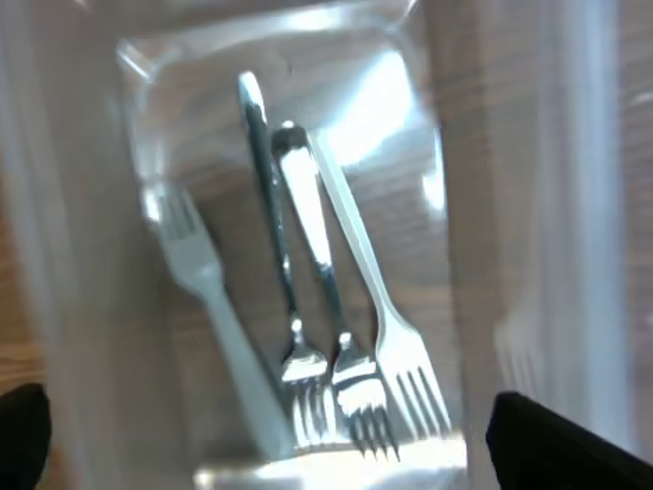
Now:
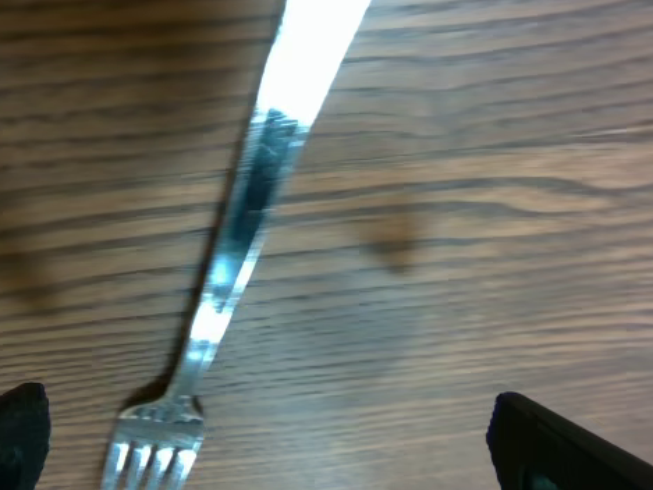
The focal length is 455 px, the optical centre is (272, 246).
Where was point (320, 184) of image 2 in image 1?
out of view
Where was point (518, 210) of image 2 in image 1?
out of view
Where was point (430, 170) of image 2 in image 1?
out of view
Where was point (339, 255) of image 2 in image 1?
out of view
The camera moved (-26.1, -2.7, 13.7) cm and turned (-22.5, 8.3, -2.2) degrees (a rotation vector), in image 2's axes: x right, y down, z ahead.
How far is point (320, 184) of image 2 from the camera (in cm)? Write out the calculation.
Match in image 1: out of view, so can't triangulate
Depth ≈ 9.6 cm
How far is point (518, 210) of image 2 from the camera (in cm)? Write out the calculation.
Match in image 1: out of view, so can't triangulate
Depth ≈ 10.4 cm
